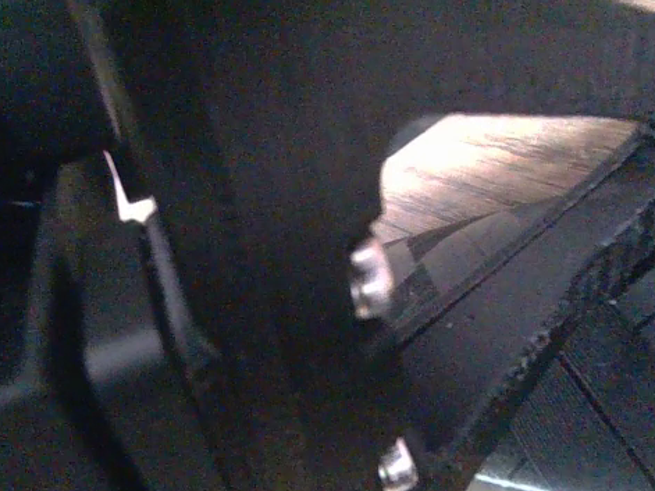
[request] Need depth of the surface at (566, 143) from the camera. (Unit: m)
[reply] It's about 0.117 metres away.
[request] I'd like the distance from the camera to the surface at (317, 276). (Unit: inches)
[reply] 1.4 inches.
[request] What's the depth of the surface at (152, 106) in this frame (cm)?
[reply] Looks like 2.6 centimetres.
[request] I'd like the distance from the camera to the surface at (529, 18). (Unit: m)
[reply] 0.042 metres, roughly.
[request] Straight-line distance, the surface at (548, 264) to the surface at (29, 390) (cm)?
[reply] 5.6 centimetres
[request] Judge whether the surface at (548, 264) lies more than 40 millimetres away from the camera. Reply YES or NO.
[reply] YES
